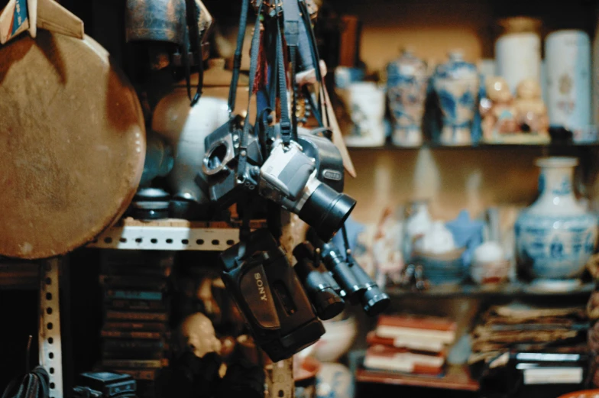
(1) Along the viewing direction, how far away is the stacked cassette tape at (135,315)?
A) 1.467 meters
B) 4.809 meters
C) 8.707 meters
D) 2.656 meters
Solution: A) 1.467 meters
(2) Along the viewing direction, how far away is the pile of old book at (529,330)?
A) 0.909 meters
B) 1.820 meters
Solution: B) 1.820 meters
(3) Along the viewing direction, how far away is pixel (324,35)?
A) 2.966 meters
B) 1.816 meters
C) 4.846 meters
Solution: B) 1.816 meters
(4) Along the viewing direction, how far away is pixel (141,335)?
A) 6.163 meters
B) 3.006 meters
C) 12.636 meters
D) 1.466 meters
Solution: D) 1.466 meters
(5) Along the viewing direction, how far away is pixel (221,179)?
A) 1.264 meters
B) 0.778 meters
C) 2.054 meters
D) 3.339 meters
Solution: A) 1.264 meters
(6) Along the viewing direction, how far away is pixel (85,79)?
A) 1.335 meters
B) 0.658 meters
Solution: A) 1.335 meters
